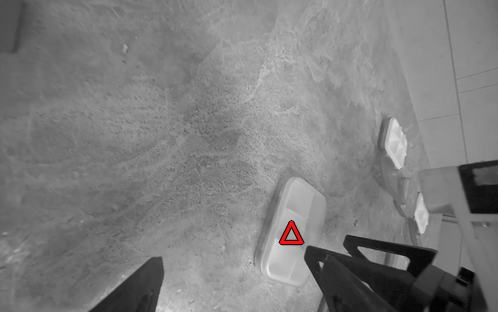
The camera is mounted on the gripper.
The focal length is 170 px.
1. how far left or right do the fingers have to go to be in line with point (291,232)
5.4 centimeters right
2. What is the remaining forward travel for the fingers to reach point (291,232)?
7.5 centimeters
